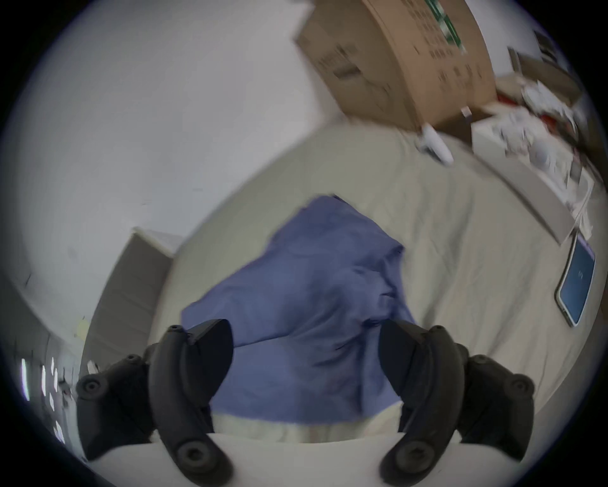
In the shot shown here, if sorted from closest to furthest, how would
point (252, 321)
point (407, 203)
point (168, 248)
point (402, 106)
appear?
1. point (407, 203)
2. point (252, 321)
3. point (402, 106)
4. point (168, 248)

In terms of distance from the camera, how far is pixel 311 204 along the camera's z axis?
1.360 ft

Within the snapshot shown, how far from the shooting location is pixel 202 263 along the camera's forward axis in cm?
62.2

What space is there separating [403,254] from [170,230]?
4.405 feet

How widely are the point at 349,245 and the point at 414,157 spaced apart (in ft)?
0.924

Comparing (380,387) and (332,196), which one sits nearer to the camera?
(380,387)

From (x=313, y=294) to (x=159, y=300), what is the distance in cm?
98.3

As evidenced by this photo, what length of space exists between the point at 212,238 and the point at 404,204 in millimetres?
705

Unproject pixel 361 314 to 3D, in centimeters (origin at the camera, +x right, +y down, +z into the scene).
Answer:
(8.2, 10.0, 23.4)

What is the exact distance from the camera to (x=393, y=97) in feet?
1.187

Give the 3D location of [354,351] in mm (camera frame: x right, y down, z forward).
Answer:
(69, 146, 211)

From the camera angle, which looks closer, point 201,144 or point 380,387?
point 380,387

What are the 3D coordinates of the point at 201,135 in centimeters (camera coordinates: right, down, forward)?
(-53.1, -56.4, 72.7)

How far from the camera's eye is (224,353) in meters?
0.087

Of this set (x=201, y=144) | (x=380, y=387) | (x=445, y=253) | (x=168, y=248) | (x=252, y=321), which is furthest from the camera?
(x=168, y=248)

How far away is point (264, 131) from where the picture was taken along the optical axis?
80.7cm

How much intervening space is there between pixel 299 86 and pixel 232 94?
1.086ft

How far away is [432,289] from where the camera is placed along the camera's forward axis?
0.201m

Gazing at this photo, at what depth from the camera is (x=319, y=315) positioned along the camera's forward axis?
0.269 metres

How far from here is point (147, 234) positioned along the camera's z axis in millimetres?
991

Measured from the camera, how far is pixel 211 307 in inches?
16.97

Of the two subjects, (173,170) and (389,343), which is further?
(173,170)

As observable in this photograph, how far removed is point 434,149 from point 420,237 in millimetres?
234
